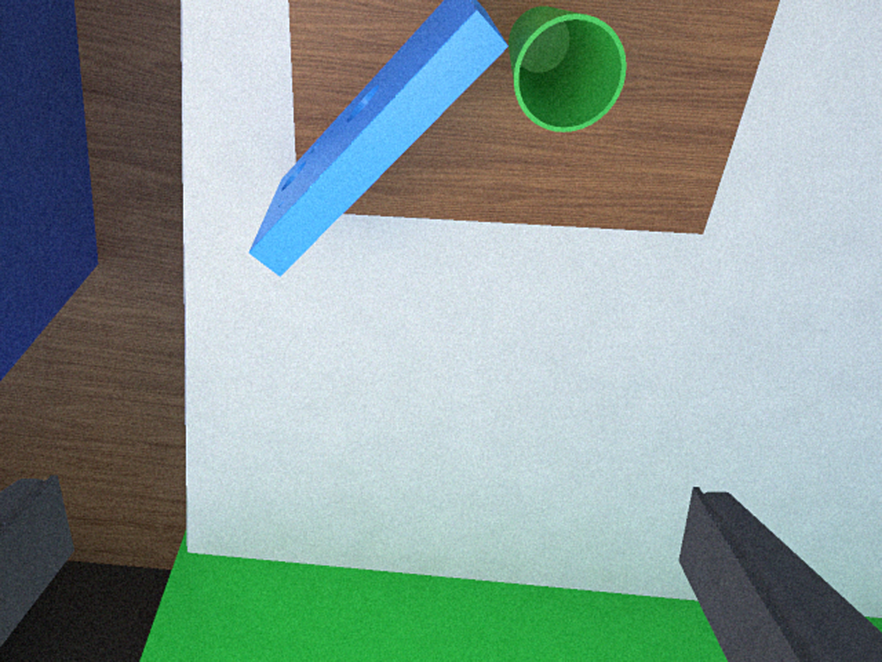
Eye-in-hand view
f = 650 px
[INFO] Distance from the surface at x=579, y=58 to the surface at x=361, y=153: 188 millimetres
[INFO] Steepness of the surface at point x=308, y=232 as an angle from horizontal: 0°
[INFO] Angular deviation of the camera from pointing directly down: 34°
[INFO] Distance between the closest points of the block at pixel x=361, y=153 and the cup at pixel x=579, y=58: 13 millimetres
